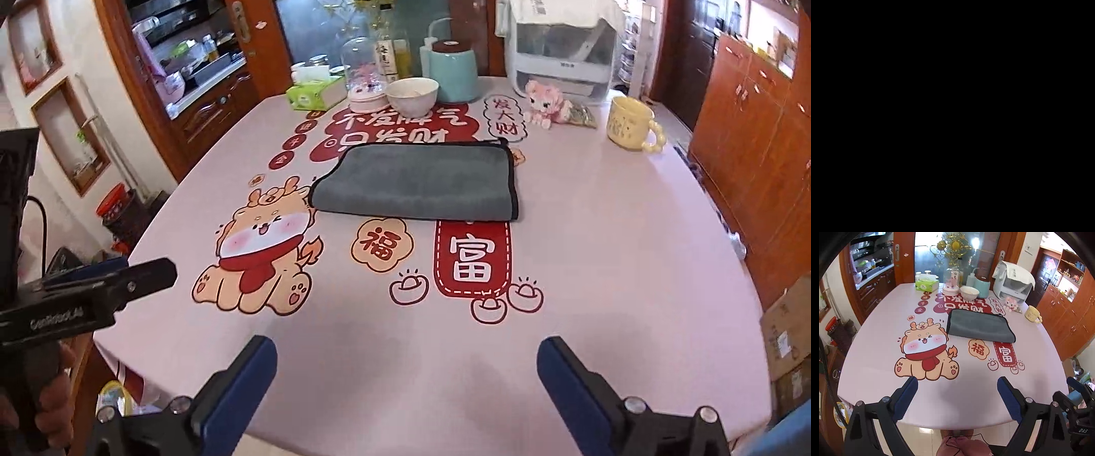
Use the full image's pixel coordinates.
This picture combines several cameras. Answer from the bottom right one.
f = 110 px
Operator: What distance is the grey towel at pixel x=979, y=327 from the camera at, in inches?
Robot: 17.3 inches.
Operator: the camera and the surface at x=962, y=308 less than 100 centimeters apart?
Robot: Yes.
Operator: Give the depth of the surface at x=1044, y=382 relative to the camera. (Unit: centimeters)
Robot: 33.4 centimeters.
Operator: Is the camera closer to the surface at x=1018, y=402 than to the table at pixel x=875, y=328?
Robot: Yes.
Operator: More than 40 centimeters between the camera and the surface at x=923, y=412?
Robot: No.
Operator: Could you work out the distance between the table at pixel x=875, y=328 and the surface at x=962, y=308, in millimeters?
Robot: 442 millimeters.
